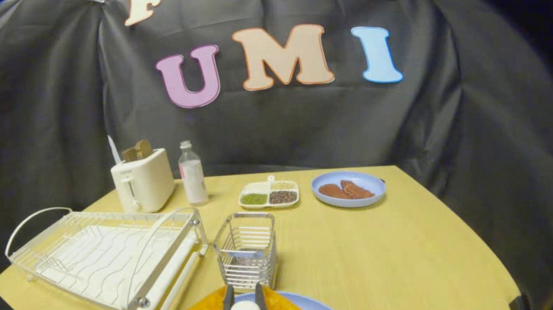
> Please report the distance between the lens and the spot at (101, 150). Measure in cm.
95.3 cm
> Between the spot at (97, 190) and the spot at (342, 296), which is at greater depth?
The spot at (97, 190)
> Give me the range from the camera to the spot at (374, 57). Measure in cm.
80.7 cm
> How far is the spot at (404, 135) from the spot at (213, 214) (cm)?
78.1 cm
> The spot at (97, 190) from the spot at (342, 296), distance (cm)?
118.3 cm
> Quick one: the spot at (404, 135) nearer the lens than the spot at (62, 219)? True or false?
False
